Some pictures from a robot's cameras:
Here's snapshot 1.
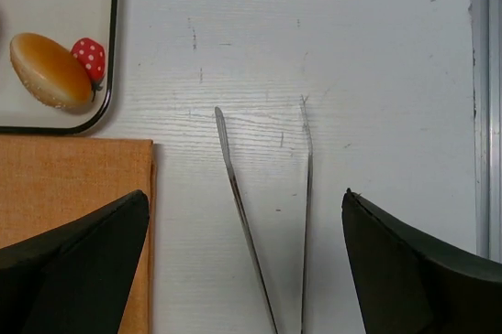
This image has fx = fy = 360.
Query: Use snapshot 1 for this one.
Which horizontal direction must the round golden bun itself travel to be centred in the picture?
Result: Right
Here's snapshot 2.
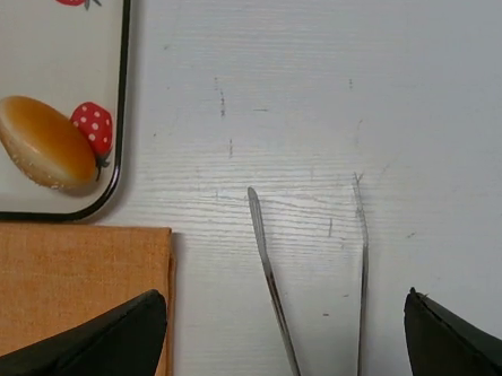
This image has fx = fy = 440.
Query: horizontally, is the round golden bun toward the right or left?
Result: Left
